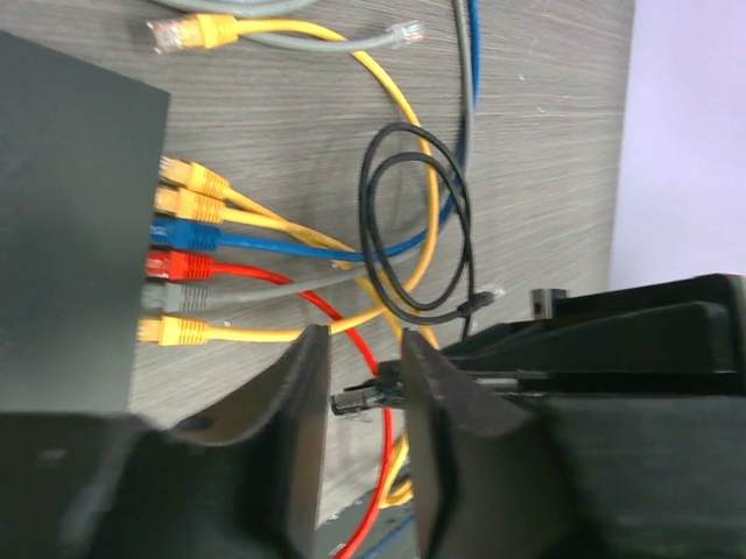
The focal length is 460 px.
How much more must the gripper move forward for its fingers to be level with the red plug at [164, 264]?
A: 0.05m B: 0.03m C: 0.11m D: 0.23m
A: 0.05m

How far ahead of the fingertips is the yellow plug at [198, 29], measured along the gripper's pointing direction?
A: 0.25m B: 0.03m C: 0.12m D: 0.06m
C: 0.12m

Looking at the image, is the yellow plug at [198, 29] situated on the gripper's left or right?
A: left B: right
A: left

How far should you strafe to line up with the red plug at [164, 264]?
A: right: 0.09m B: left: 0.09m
B: left: 0.09m

